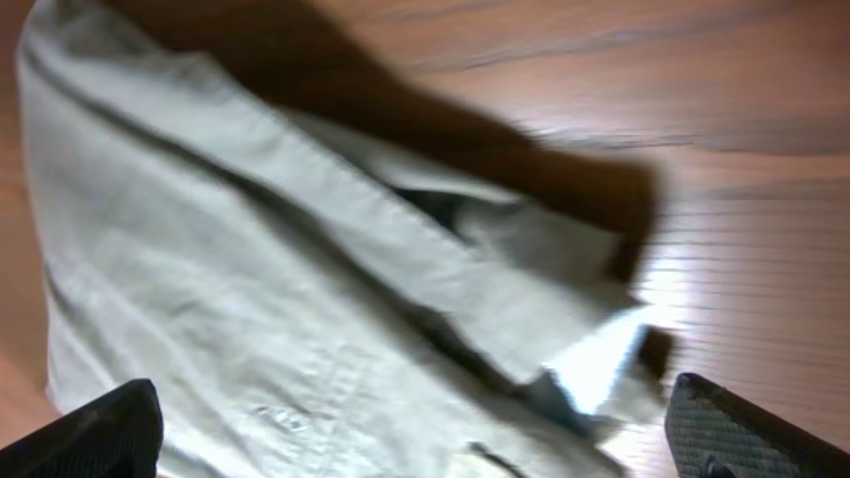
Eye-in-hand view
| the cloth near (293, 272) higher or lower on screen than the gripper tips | Higher |
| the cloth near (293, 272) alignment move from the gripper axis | Left: 4 centimetres; down: 2 centimetres |
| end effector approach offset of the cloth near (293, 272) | 9 centimetres |
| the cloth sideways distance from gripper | Left: 4 centimetres |
